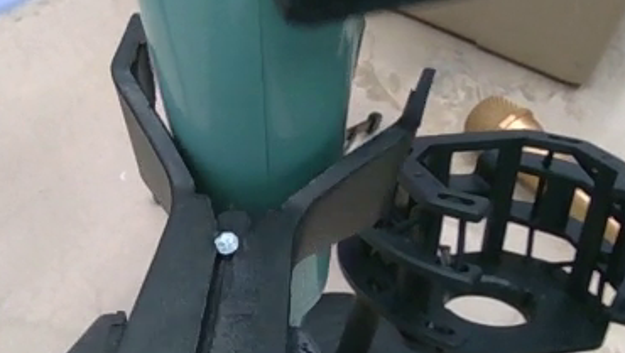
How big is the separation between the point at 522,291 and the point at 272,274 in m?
0.168

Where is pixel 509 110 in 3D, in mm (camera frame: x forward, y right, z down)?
(575, 148, -49)

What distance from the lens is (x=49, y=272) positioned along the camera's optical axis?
0.462m

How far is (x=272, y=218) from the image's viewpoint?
0.130 metres

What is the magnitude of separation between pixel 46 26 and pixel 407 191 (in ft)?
1.721

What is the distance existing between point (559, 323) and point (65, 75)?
1.592 feet

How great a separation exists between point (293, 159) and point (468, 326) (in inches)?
5.41

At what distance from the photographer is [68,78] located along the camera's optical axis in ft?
1.994

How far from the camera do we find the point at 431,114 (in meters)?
0.633

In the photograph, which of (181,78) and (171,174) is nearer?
(181,78)

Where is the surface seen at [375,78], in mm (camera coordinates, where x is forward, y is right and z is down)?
(659, 54, -86)

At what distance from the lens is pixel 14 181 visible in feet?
1.693

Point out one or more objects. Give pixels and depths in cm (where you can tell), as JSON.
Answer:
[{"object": "green microphone", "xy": [237, 14], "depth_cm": 9.8}, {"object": "empty cradle", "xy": [516, 233]}, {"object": "bench", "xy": [9, 200], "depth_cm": 50.3}, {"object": "black clip", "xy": [203, 301], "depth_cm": 12.2}]

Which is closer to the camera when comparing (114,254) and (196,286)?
(196,286)

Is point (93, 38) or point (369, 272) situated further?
point (93, 38)

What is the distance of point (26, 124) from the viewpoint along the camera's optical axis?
56.2 cm

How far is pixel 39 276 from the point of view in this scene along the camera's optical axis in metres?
0.459

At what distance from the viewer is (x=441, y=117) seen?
2.076 feet
